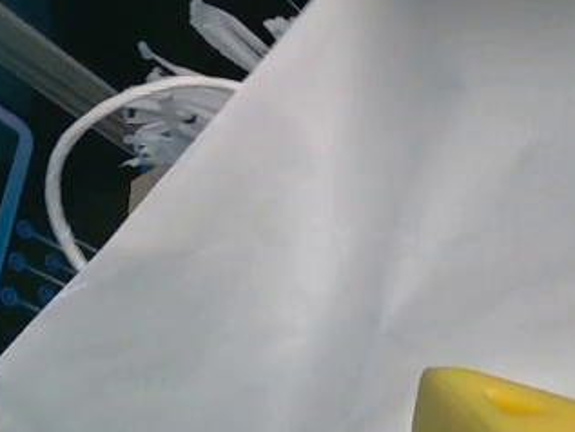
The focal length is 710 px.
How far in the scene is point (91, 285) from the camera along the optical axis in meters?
0.18

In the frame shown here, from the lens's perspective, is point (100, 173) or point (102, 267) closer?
point (102, 267)

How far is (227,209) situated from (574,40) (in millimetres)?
101

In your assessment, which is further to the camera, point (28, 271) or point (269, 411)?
point (28, 271)

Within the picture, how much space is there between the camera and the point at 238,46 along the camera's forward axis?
0.47 meters

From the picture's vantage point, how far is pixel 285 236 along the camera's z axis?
7.85 inches

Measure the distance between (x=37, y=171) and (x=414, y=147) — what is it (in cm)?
58.8

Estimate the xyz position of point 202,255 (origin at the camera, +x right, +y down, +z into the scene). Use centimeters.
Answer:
(-2.3, 1.0, 19.2)

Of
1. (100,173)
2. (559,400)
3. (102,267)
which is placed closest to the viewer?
(559,400)

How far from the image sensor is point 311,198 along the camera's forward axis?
0.20 metres

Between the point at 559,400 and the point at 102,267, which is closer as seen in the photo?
the point at 559,400

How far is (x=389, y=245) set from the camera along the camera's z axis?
202 millimetres

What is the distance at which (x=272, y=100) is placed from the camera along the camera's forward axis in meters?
0.19

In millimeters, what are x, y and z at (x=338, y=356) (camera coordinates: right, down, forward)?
(13, 39, 206)

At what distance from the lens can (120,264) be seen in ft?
0.60

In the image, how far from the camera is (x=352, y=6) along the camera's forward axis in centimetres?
19.1

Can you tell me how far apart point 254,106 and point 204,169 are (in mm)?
22

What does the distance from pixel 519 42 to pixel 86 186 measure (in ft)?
2.09

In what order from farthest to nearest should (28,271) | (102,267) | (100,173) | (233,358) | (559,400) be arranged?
(100,173), (28,271), (233,358), (102,267), (559,400)

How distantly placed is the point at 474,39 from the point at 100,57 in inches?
25.08

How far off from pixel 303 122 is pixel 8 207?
1.780 ft

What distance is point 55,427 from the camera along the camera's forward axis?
7.59 inches

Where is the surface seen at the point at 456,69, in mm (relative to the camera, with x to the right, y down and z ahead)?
(45, -39, 194)
